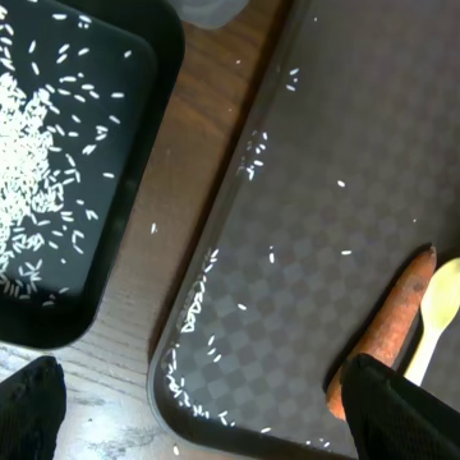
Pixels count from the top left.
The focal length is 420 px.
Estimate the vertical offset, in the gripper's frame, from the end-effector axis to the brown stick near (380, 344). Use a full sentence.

In the gripper's frame, the vertical correction needed to align with the brown stick near (380, 344) is 110 mm down.

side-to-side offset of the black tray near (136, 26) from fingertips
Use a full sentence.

The side offset from the fingertips to the black tray near (136, 26) works out to 35 mm left.

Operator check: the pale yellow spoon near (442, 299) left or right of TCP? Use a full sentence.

With respect to the fingers, the pale yellow spoon near (442, 299) is located on the right.

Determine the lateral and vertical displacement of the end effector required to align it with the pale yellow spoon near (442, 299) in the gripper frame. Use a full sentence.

To line the gripper up with the pale yellow spoon near (442, 299) in its own frame, it should move 169 mm right and 96 mm down.

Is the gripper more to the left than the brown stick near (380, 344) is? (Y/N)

Y

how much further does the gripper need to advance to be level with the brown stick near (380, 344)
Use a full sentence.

The gripper's remaining advance to be level with the brown stick near (380, 344) is 137 mm.

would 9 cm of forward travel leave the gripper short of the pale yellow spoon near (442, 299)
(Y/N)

Y

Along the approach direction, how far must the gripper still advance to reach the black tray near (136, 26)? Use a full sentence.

Moving straight along its axis, the tool tip reaches the level of the black tray near (136, 26) after 185 mm.

